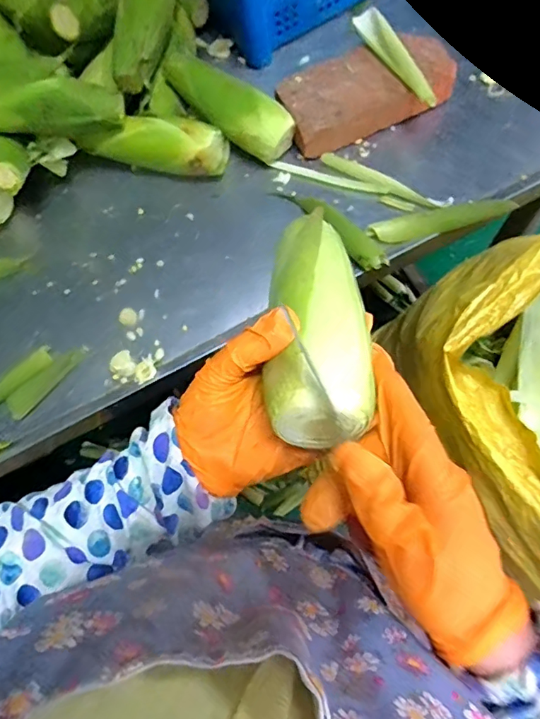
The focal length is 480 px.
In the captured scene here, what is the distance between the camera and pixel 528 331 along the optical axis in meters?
0.492

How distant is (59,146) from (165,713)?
0.697 metres

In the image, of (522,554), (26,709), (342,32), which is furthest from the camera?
(342,32)

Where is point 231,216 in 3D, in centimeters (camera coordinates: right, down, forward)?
(-5.4, -20.2, 68.0)

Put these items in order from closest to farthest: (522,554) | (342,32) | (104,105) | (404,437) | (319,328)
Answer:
1. (404,437)
2. (319,328)
3. (522,554)
4. (104,105)
5. (342,32)

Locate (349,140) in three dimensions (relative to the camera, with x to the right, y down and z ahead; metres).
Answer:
(0.109, -0.301, 0.661)

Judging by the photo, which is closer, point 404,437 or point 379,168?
point 404,437

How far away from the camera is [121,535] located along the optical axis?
1.047 feet

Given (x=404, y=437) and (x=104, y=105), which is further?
(x=104, y=105)

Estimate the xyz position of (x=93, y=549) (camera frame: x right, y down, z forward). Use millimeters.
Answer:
(-115, 125, 316)

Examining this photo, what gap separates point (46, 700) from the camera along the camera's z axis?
0.181 m

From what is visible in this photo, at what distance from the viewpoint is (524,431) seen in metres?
0.446

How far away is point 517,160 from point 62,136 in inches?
24.26

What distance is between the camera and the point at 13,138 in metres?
0.636

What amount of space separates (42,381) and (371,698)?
1.743 ft

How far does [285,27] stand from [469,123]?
310 mm

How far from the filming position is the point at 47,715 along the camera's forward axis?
6.95 inches

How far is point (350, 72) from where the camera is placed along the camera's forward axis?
0.647 metres

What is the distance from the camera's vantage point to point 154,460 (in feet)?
1.055

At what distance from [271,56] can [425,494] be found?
29.02 inches

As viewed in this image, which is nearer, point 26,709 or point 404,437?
point 26,709

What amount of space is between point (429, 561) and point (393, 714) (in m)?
0.065

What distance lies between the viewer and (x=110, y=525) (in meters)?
0.319
